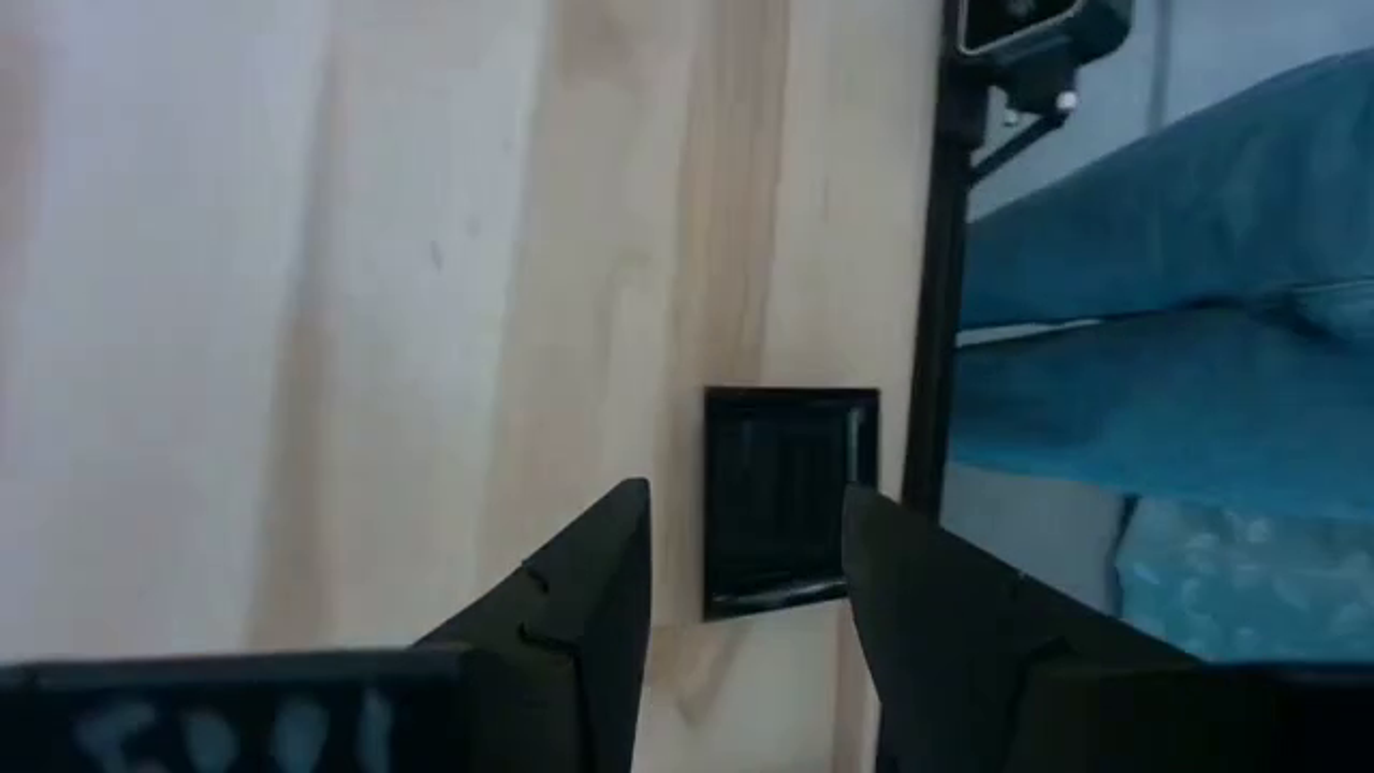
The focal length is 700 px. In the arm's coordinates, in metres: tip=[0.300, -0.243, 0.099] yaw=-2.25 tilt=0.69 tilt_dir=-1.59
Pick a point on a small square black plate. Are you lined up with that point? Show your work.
Small square black plate: at (793, 499)
Where the gripper would land if lowered straight down: (562, 482)
Error right in the picture ≈ 0.065 m
Error up in the picture ≈ -0.007 m
Picture right, in the arm's axes = (cos(yaw), sin(yaw)) = (cos(-2.25), sin(-2.25)) = (-0.628, -0.778)
Picture up, in the arm's axes = (-sin(yaw), cos(yaw)) = (0.778, -0.628)
Move = error right × picture right + error up × picture up = 0.065 × (-0.628, -0.778) + (-0.007) × (0.778, -0.628) = (-0.046, -0.046) m
Target = tip + move = (0.300, -0.243) + (-0.046, -0.046) = (0.254, -0.289) m
Length of the move = √((-0.046)² + (-0.046)²) = 0.065 m
Lined up (within 0.02 m)? 0.065 ≥ 0.02, so no
